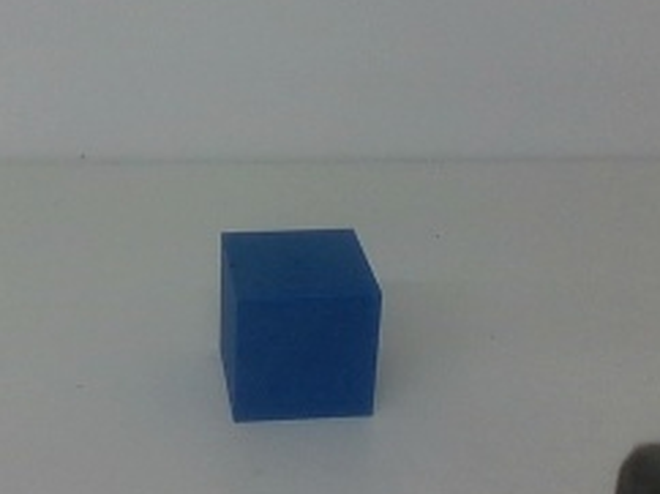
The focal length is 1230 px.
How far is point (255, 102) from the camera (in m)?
0.637
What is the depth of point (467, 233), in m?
0.576
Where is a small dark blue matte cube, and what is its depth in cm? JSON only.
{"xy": [301, 323], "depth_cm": 41.6}
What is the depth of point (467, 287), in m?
0.529
